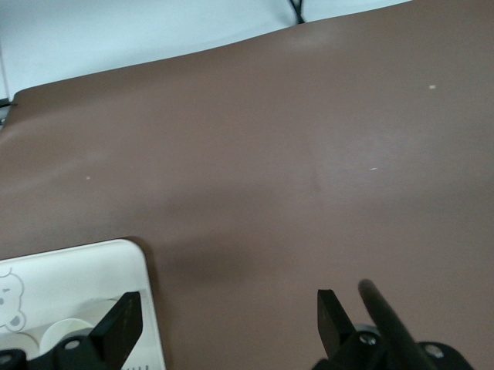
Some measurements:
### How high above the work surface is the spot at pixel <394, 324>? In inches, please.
It's 11.0 inches up.

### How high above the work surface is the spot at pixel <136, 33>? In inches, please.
It's 0.0 inches up.

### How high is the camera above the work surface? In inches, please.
It's 15.4 inches up.

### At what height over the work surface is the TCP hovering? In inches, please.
The tips are 9.0 inches up.

